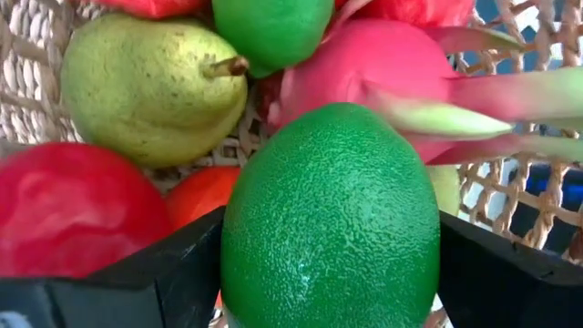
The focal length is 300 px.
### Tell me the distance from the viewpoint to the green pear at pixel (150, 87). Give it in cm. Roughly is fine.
11 centimeters or so.

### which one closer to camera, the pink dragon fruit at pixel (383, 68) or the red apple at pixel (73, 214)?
That would be the red apple.

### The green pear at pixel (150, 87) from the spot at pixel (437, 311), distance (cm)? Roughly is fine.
Straight line: 18 centimeters.

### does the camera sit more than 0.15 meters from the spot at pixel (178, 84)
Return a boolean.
false

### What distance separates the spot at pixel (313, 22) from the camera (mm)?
Somewhere near 114 millimeters.

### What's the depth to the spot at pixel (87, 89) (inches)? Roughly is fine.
The spot at pixel (87, 89) sits about 5 inches away.

